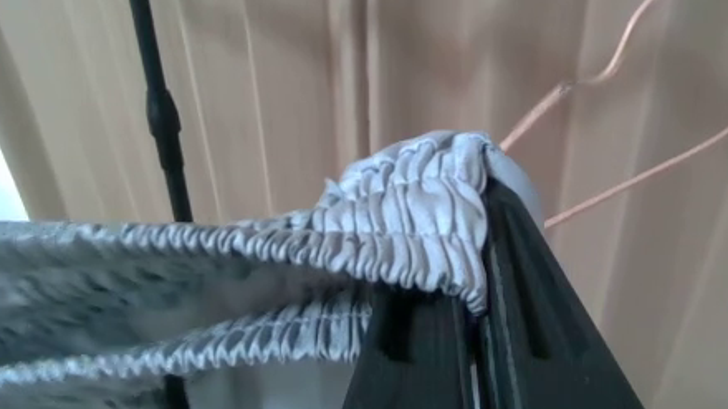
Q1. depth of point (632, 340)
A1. The estimated depth of point (632, 340) from the camera is 0.71 metres.

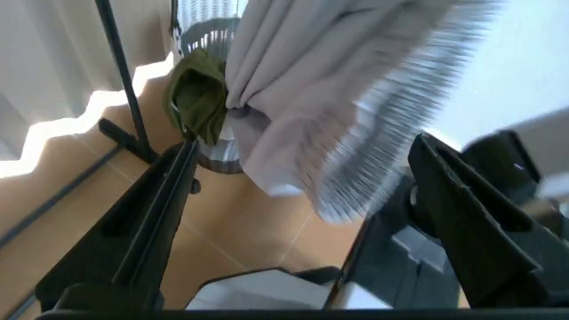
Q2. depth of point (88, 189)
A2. The estimated depth of point (88, 189) from the camera is 0.80 metres.

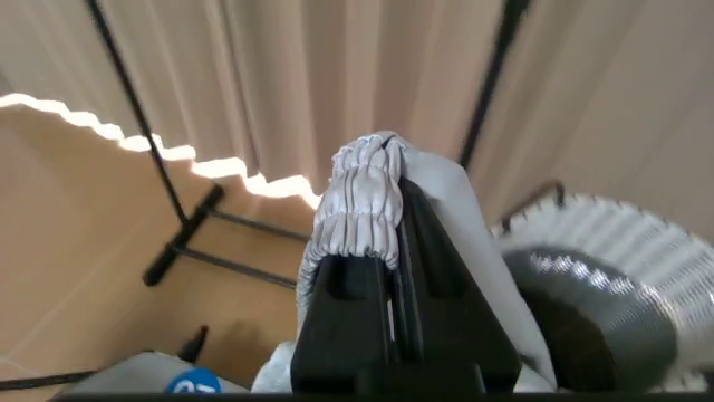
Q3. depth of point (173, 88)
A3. The estimated depth of point (173, 88) from the camera is 1.08 metres.

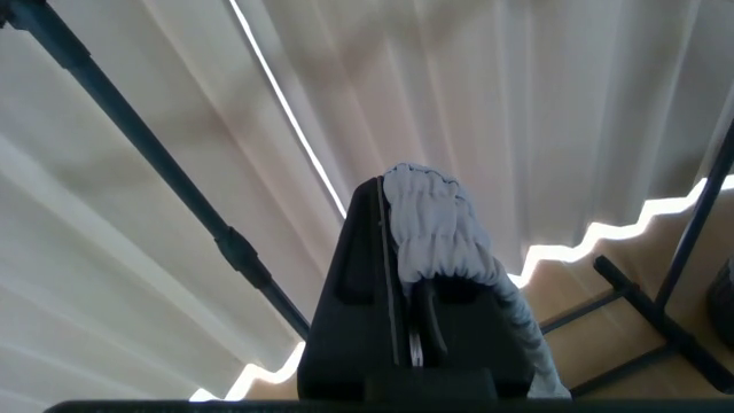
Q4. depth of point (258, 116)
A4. The estimated depth of point (258, 116) from the camera is 0.64 metres.

